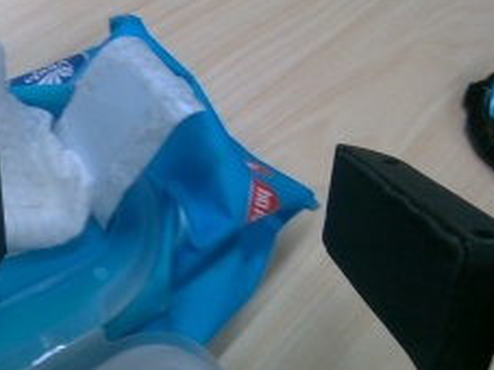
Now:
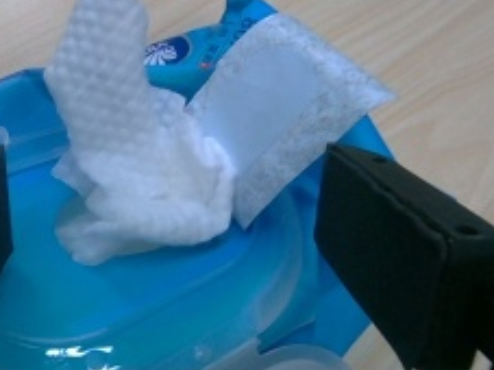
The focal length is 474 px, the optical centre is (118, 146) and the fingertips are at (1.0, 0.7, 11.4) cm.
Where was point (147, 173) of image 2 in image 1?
[16, 185]
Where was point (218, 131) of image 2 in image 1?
[79, 144]
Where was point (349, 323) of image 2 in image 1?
[213, 311]
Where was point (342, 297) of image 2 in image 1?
[203, 287]
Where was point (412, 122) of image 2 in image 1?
[309, 122]
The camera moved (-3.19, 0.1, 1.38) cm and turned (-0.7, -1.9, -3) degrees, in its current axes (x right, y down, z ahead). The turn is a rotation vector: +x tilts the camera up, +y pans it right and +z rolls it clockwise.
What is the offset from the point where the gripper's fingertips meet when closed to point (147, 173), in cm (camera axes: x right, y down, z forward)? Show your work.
Match in image 1: (16, 185)
Lens distortion: small
With the camera's turn undone = (16, 185) rotated by (0.7, 1.9, 3) degrees = (31, 174)
Shift in x = 31 - 147 = -116 px
Pixels from centre = 31 - 118 = -87 px
Depth = (focal length · move right - pixels from centre · move ahead) / shift = (474 · (-3.19) - (-87) · 1.38) / (-116) = (-1512.06 - (-120.06)) / (-116) = -1392 / (-116) = 12.0 cm
Right of the camera = (x - centre x) · depth / focal length = (147 - 118) · 12.0 / 474 = 0.7 cm
Down from the camera = (y - centre y) · depth / focal length = (173 - 146) · 12.0 / 474 = 0.7 cm
Offset = (right, down, depth) - fingertips = (0.7, 0.7, 12.0) - (1.0, 0.7, 11.4) = (-0.3, 0.0, 0.6) cm
If I closed now, would that point be between the fingertips? maybe
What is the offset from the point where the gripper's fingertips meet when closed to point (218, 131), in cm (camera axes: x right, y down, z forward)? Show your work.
Match in image 1: (79, 144)
Lens distortion: small
With the camera's turn undone = (79, 144) rotated by (0.7, 1.9, 3) degrees = (95, 137)
Shift in x = 95 - 218 = -123 px
Pixels from centre = 95 - 118 = -23 px
Depth = (focal length · move right - pixels from centre · move ahead) / shift = (474 · (-3.19) - (-23) · 1.38) / (-123) = (-1512.06 - (-31.74)) / (-123) = -1480.32 / (-123) = 12.0 cm
Right of the camera = (x - centre x) · depth / focal length = (218 - 118) · 12.0 / 474 = 2.5 cm
Down from the camera = (y - centre y) · depth / focal length = (131 - 146) · 12.0 / 474 = -0.4 cm
Offset = (right, down, depth) - fingertips = (2.5, -0.4, 12.0) - (1.0, 0.7, 11.4) = (1.5, -1.1, 0.6) cm
If I closed now, would that point be between the fingertips? maybe
